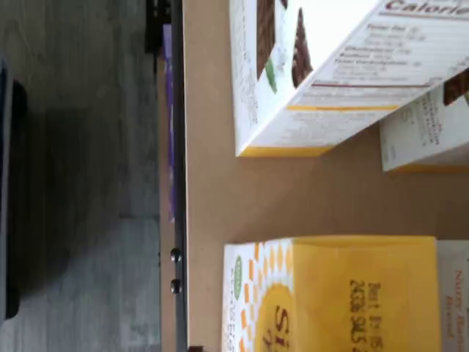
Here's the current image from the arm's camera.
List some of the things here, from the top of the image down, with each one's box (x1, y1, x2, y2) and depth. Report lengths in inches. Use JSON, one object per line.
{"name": "yellow and white box", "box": [229, 0, 469, 156], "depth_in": 5.6}
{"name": "purple object", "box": [163, 24, 174, 222], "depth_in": 29.6}
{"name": "yellow and white box", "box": [380, 70, 469, 172], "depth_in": 9.0}
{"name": "yellow and white box", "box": [221, 236, 441, 352], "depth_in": 4.7}

